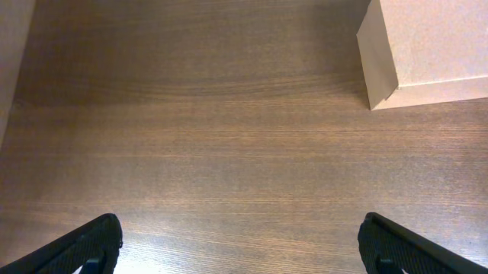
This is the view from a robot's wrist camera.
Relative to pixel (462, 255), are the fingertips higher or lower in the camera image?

higher

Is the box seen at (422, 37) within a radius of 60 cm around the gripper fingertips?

yes

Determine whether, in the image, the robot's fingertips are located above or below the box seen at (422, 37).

below

